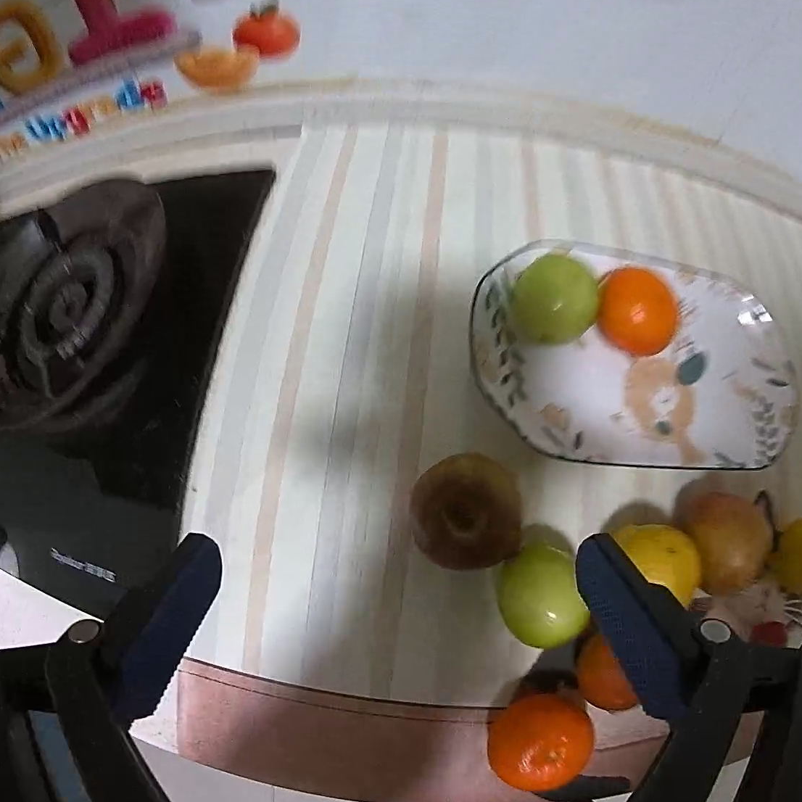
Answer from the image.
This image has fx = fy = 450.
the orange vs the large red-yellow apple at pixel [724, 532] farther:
orange
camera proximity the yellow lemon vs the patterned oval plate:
yellow lemon
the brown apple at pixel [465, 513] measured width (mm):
58
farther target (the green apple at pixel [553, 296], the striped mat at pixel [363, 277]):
striped mat
